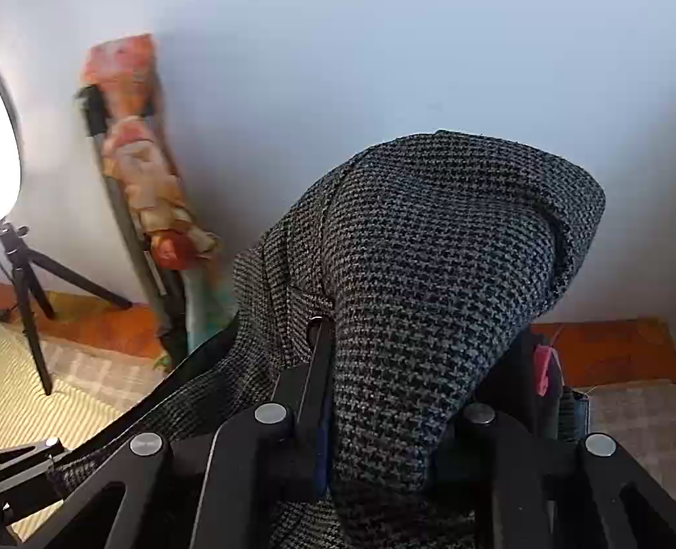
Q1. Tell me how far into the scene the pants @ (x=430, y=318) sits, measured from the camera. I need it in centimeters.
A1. About 8.4 cm.

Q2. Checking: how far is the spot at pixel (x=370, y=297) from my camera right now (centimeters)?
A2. About 9.2 cm.

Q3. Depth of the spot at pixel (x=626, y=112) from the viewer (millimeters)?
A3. About 202 mm.

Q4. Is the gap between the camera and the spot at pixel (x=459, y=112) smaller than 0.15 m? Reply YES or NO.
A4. NO.

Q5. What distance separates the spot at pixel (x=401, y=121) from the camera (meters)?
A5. About 0.250 m.

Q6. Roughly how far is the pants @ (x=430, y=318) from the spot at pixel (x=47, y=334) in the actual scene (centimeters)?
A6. About 55.0 cm.

